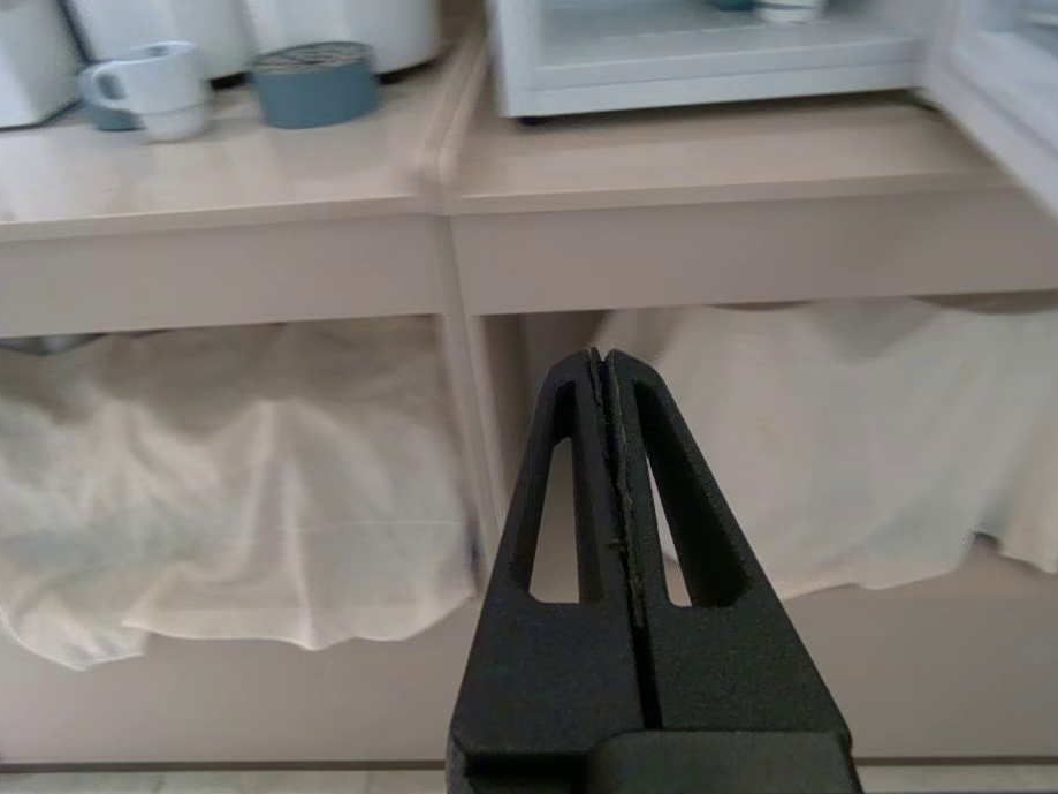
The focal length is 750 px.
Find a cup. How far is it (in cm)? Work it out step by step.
Location: (164, 90)
Endpoints: (109, 109), (203, 79)
Apparent span = sqrt((203 - 109)**2 + (109 - 79)**2) = 99 px
Physical span ~ 9.0 cm
Distance from the camera = focal length * physical span / apparent span = 750 * 9.0 / 99 = 68.2 cm
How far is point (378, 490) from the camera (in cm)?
84.3
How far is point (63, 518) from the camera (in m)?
0.883
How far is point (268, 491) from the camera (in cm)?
83.4
